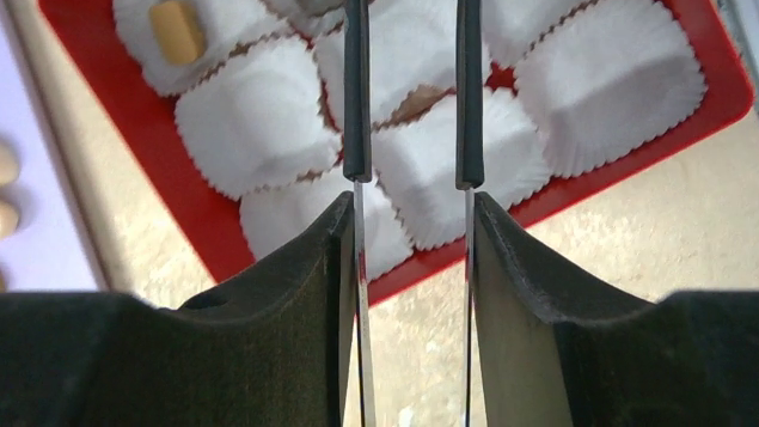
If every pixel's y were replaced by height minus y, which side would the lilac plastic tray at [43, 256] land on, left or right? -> left
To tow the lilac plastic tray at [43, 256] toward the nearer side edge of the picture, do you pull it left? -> yes
